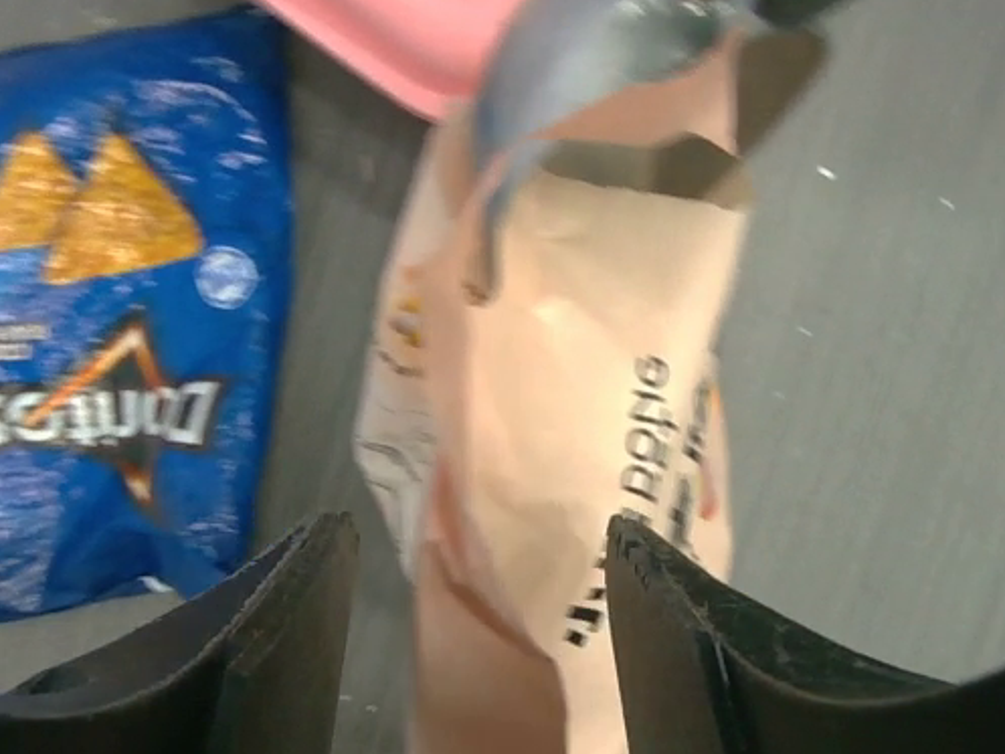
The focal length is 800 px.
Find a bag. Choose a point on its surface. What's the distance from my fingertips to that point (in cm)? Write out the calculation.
Where the fingertips would meet: pixel (477, 532), depth ≈ 14.9 cm
Bag: pixel (114, 269), depth ≈ 38.3 cm
Forward = object depth - fingertip depth = 38.3 - 14.9 = 23.4 cm
Right of the fingertips ≈ -18.2 cm
Down from the fingertips ≈ -9.8 cm
Total distance = √(forward² + right² + down²) = √(23.4² + (-18.2)² + (-9.8)²) = 31.2 cm
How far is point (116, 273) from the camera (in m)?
0.384
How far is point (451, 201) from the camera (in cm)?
19.7
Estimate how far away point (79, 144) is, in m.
0.364
